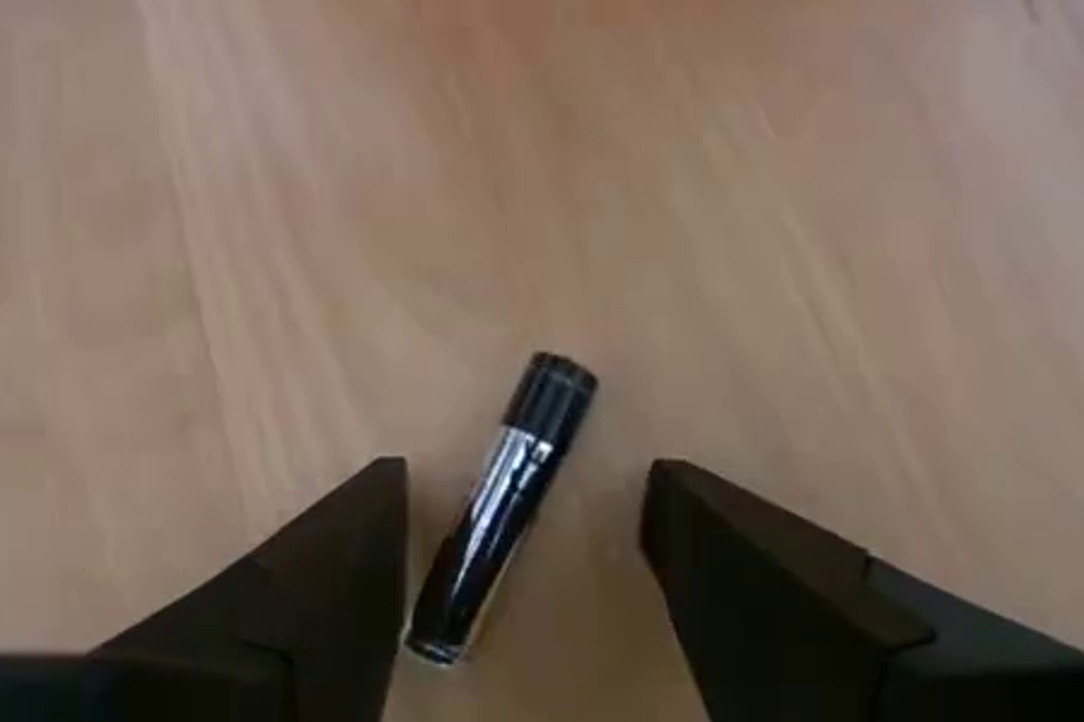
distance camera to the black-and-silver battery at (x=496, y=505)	0.10 metres
